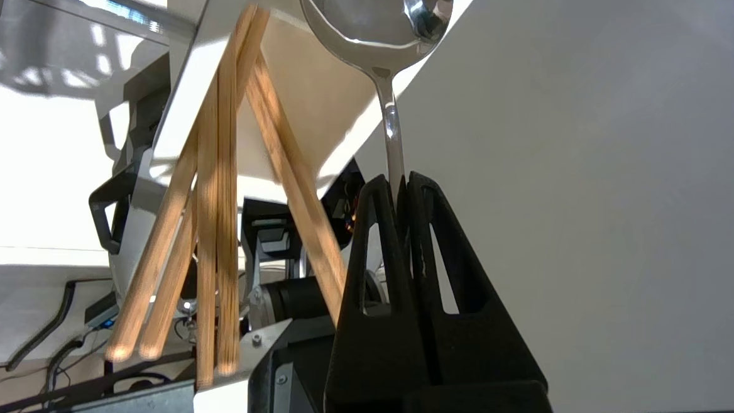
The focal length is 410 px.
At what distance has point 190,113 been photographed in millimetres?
154

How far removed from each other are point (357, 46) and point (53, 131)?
83.2 cm

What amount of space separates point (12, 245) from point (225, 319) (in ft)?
3.432

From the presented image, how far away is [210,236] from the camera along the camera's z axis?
0.487 ft

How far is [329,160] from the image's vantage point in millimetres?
193

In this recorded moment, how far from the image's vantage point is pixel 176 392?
38.4 cm

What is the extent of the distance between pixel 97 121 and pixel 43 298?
602 millimetres

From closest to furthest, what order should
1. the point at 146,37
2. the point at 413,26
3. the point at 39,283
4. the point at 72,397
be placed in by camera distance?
the point at 413,26, the point at 72,397, the point at 146,37, the point at 39,283

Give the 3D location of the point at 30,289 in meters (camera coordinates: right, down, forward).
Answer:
(-0.834, 0.205, 1.006)

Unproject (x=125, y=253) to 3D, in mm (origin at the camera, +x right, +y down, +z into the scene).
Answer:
(-410, 79, 689)

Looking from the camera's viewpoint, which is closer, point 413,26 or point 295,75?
point 413,26

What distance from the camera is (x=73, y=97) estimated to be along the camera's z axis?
69.4 centimetres

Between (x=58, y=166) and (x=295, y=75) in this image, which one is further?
(x=58, y=166)

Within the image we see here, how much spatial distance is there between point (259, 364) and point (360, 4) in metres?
0.391

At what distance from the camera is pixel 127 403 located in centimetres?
36.8

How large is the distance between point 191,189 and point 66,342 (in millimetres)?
1401

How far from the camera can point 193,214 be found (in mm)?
152

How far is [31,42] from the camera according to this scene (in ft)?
2.010

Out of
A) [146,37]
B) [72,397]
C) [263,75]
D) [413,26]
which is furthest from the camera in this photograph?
[146,37]

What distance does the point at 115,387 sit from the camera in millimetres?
368

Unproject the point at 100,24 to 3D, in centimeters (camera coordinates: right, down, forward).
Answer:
(-40.6, -27.7, 61.9)

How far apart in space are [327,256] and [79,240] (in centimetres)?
101.0
